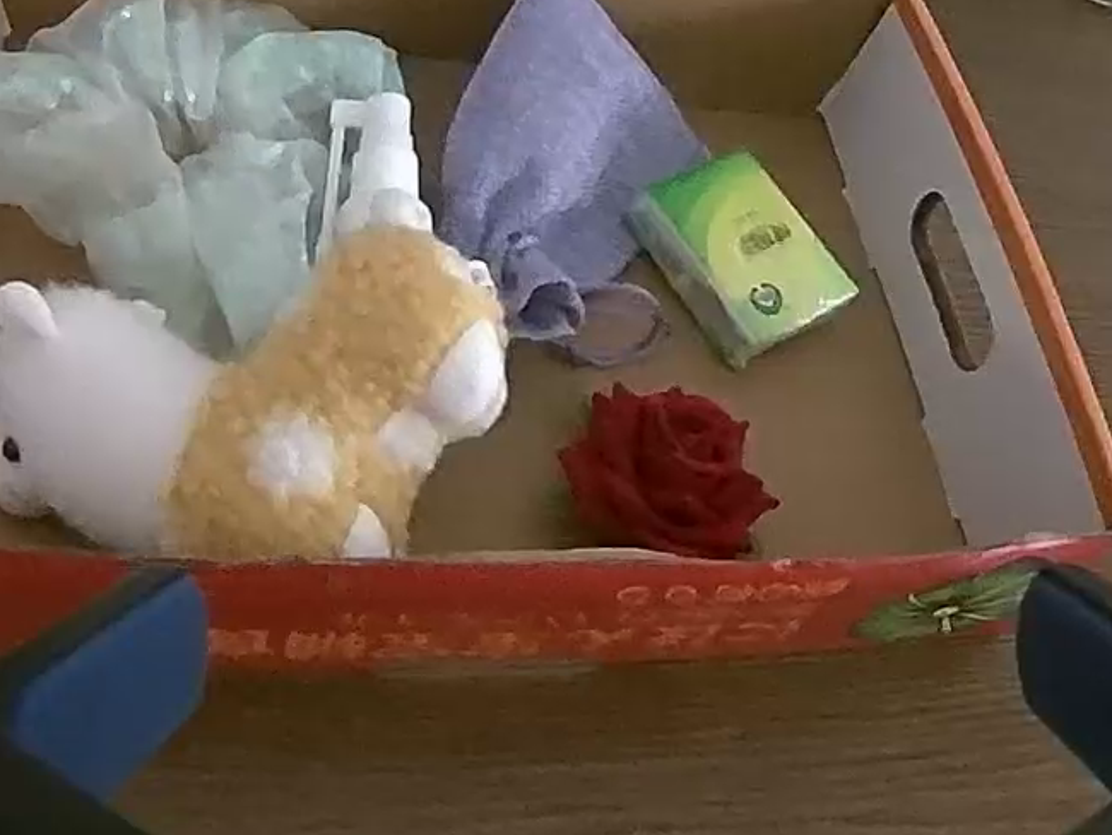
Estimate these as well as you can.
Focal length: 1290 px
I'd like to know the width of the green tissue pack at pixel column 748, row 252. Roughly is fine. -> 7 centimetres
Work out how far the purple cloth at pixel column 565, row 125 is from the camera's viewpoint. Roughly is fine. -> 39 centimetres
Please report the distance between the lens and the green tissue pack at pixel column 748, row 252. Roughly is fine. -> 42 centimetres
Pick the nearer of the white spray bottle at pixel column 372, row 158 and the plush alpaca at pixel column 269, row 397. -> The plush alpaca
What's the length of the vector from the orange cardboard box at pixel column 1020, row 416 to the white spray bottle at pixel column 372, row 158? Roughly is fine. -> 21 centimetres
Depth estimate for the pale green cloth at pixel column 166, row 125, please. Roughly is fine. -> 36 centimetres
